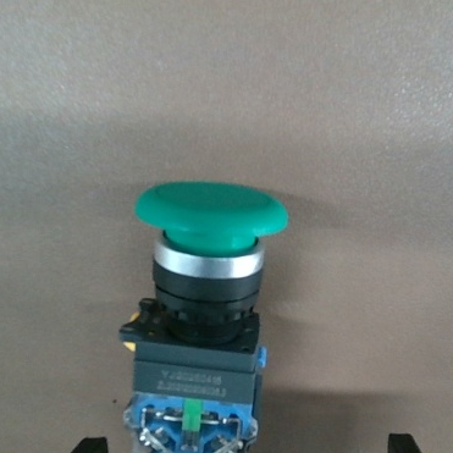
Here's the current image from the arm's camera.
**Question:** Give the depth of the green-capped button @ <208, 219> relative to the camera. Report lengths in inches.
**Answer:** 4.5

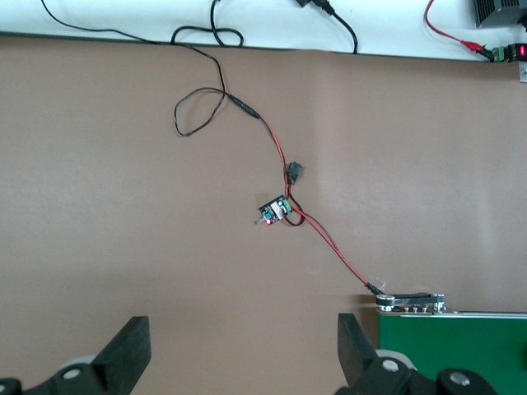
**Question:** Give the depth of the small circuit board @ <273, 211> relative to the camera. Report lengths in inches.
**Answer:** 21.9

